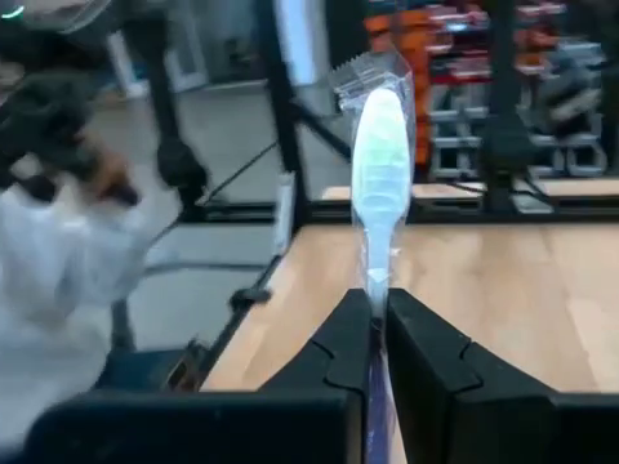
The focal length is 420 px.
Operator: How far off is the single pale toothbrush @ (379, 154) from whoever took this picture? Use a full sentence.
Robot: The single pale toothbrush @ (379, 154) lies at roughly 10.4 centimeters from the camera.
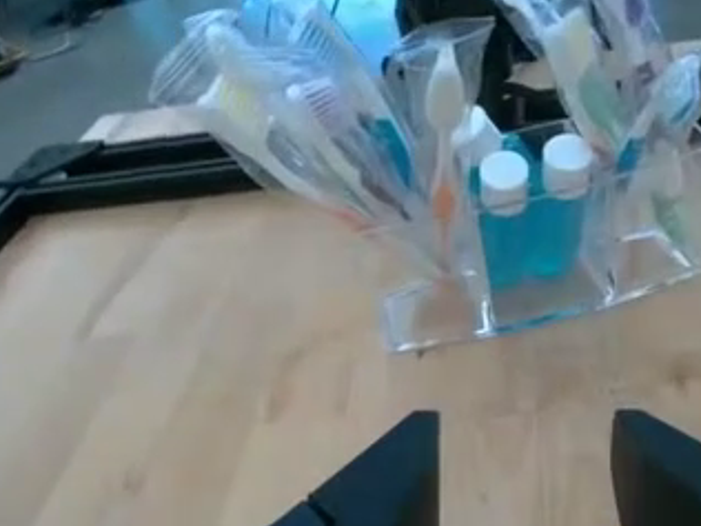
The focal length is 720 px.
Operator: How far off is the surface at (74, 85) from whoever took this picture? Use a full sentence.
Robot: The surface at (74, 85) lies at roughly 361.7 centimeters from the camera.
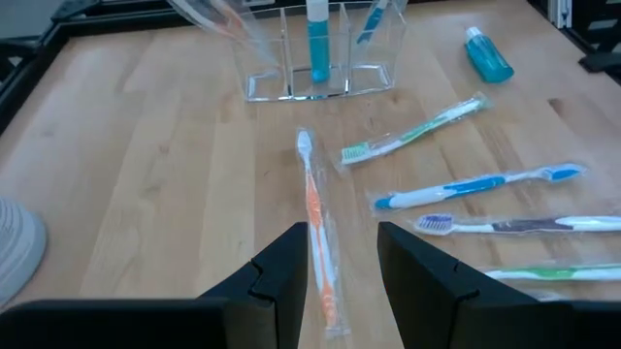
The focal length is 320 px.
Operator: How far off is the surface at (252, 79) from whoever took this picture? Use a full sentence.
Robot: The surface at (252, 79) lies at roughly 39.8 centimeters from the camera.
